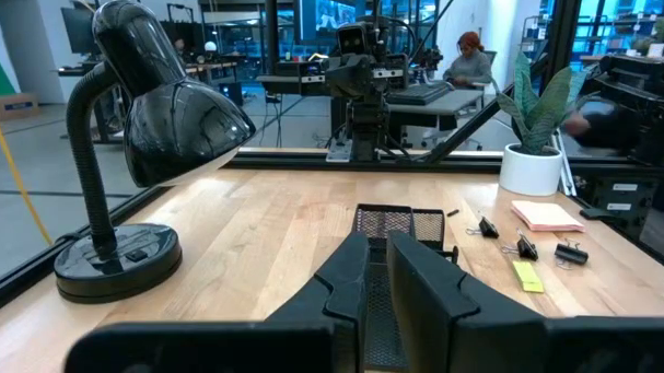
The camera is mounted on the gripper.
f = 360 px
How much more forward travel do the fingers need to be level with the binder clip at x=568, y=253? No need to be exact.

0.28 m.

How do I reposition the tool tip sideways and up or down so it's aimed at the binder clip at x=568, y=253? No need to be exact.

0.27 m right and 0.18 m down.

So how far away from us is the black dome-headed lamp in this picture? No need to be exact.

0.33 m.

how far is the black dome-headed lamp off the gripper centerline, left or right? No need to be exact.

0.15 m left.

